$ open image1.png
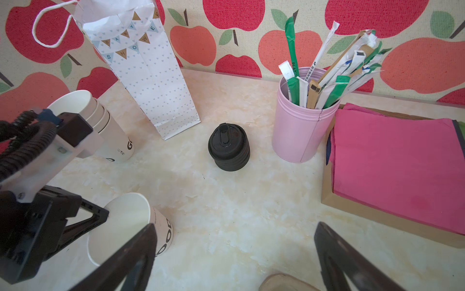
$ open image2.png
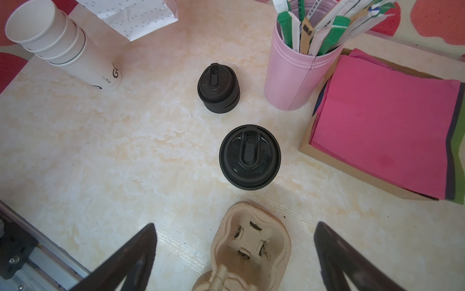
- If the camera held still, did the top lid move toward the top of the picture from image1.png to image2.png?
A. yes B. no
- A
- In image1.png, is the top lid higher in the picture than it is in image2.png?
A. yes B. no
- B
